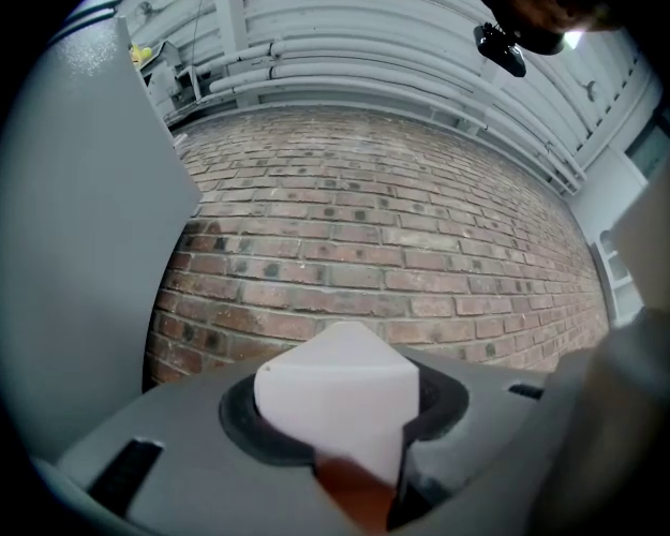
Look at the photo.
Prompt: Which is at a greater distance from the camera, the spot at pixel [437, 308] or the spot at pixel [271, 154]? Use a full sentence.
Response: Of the spot at pixel [437, 308] and the spot at pixel [271, 154], the more remote from the camera is the spot at pixel [271, 154].

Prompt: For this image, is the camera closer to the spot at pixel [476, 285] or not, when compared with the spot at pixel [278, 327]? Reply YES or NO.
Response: NO

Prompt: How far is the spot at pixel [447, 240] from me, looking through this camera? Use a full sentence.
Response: From the viewpoint of this photo, the spot at pixel [447, 240] is 40.3 cm away.

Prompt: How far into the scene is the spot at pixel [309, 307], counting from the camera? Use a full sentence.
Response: The distance between the camera and the spot at pixel [309, 307] comes out to 32.3 cm.

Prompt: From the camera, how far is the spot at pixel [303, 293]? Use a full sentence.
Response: Seen from the camera, the spot at pixel [303, 293] lies at a depth of 33.4 cm.

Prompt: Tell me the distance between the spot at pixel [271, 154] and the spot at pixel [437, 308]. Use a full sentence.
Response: The segment joining the spot at pixel [271, 154] and the spot at pixel [437, 308] has a length of 74.9 cm.

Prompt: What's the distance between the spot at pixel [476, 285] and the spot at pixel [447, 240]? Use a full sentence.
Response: Measured in 3D, the distance from the spot at pixel [476, 285] to the spot at pixel [447, 240] is 15.0 cm.

